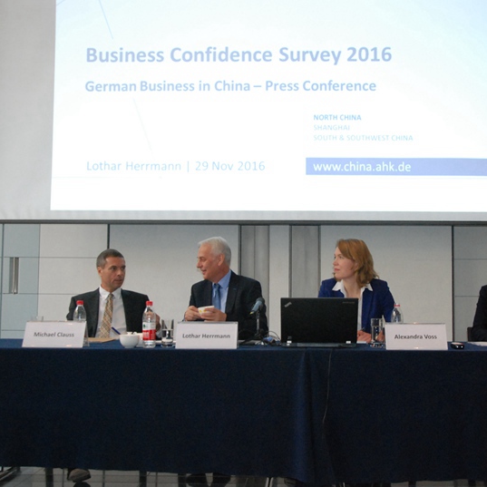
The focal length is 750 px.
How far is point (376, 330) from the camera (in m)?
3.690
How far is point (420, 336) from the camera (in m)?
3.559
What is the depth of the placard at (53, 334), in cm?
364.4
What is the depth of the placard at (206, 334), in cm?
362.4
